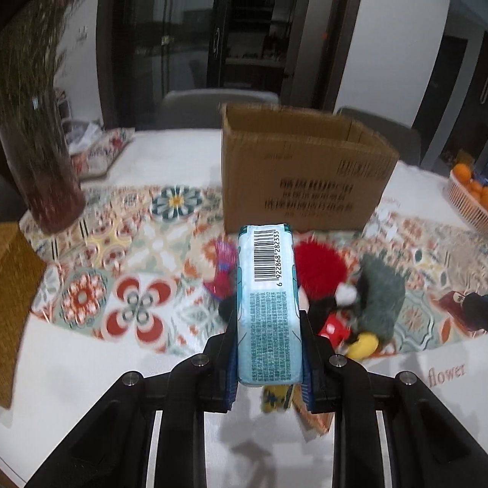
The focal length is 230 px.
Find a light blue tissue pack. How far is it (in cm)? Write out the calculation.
Location: (269, 299)
Edge pixels: (237, 305), (298, 304)
Span in pixels = sqrt((298 - 237)**2 + (305 - 304)**2) = 61 px
True span ~ 2.5 cm
Distance from the camera = focal length * true span / span in pixels = 230 * 2.5 / 61 = 9.4 cm
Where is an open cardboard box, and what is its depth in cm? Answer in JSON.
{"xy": [301, 171], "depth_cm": 26.7}
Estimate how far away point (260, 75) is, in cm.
244.6
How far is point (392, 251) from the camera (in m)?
0.37
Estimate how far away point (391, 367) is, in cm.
24.0
